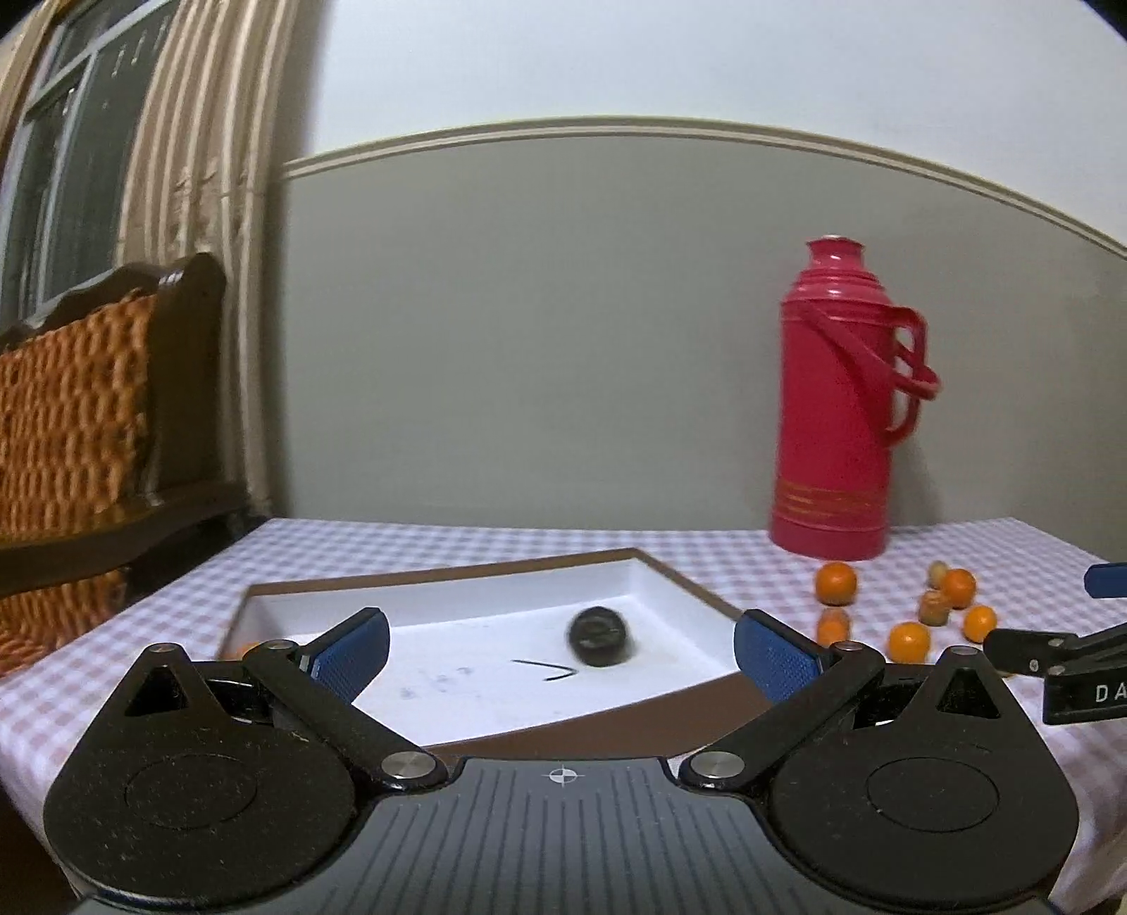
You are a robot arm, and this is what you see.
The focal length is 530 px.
> how wide is the dark round fruit, more than 0.08 meters?
no
> Compute the depth of the dark round fruit in camera coordinates.
0.344 meters
